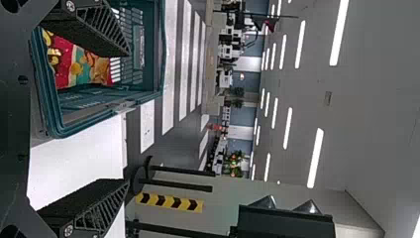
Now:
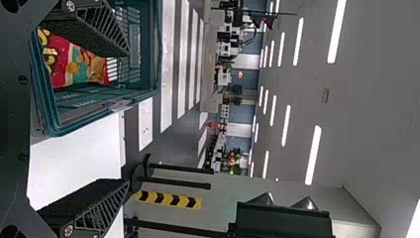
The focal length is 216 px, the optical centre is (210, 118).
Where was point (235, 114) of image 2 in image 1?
[236, 116]
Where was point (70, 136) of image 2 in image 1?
[74, 137]
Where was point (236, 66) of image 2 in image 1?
[237, 69]
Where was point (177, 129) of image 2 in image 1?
[179, 131]
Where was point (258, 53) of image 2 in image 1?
[259, 55]
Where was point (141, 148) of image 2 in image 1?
[142, 150]
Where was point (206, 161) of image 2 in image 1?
[207, 163]
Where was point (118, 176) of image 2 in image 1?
[118, 176]
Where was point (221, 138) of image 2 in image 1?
[222, 140]
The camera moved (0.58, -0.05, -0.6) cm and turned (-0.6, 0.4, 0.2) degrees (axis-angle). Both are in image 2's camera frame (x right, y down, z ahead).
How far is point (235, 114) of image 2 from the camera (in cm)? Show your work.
Match in image 1: (236, 116)
Lens distortion: small
Corrected for the turn = (236, 116) rotated by (0.6, -0.4, -0.2) degrees = (234, 114)
Shift in x = 234 − 235 = -1 px, too small to triangulate
Estimated depth ≈ 1372.3 cm
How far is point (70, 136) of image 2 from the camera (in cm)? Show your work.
Match in image 1: (74, 137)
Lens distortion: small
Corrected for the turn = (74, 137) rotated by (0.6, -0.4, -0.2) degrees = (72, 135)
Shift in x = 72 − 70 = 2 px, too small to triangulate
Estimated depth ≈ 43.3 cm
